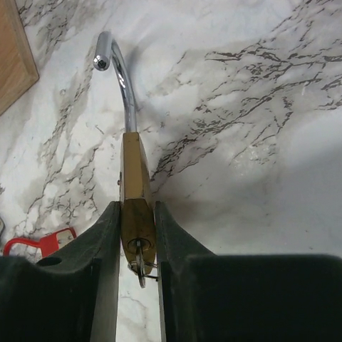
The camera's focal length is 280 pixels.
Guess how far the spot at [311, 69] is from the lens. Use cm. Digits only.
13.9
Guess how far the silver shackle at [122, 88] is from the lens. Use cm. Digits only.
18.8
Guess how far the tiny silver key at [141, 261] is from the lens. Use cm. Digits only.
13.7
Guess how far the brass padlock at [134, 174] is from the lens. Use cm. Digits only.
13.5
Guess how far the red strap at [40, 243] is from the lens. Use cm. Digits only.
24.0
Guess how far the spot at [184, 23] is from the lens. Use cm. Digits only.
16.8
